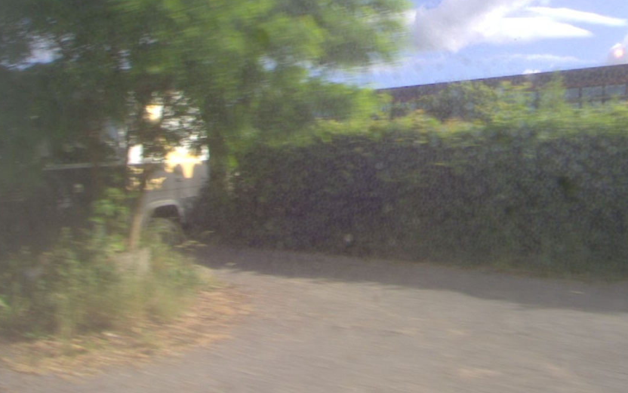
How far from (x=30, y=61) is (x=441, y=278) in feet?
18.4

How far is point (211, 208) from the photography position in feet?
34.8

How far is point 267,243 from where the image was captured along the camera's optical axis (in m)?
10.8

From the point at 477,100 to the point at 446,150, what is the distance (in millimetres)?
21495

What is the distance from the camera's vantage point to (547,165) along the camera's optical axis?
8405 mm

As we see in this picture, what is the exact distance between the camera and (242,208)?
1152 cm

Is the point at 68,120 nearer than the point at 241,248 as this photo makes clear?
Yes

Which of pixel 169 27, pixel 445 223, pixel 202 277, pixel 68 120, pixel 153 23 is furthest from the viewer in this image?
pixel 445 223

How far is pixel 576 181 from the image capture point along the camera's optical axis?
8325 mm

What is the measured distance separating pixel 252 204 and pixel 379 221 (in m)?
2.78

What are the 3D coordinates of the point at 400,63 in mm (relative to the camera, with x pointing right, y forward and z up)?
(862, 5756, 1263)

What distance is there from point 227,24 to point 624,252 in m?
6.39

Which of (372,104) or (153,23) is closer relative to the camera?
(153,23)

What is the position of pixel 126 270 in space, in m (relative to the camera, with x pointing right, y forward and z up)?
(-1.78, 5.65, -0.68)

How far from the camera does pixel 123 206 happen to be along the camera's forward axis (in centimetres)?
660

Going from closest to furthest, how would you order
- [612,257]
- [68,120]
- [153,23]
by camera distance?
[153,23] → [68,120] → [612,257]

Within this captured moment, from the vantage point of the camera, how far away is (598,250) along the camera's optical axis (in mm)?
8050

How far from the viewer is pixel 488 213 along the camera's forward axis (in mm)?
8832

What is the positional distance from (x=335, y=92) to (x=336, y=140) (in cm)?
391

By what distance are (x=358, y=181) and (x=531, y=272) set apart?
344cm

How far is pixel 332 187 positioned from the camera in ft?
33.9

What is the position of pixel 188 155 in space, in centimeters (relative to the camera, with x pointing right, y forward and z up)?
(-215, 1016, 68)

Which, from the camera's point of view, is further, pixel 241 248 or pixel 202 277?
pixel 241 248
